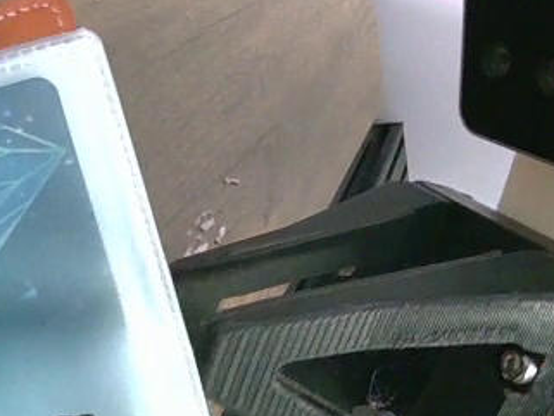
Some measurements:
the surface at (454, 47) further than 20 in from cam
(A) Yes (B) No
A
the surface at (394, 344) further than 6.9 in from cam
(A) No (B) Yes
A
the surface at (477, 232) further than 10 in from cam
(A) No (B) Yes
A
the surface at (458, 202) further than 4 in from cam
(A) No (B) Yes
B
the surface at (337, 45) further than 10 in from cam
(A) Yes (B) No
A
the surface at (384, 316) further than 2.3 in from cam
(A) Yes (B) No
A
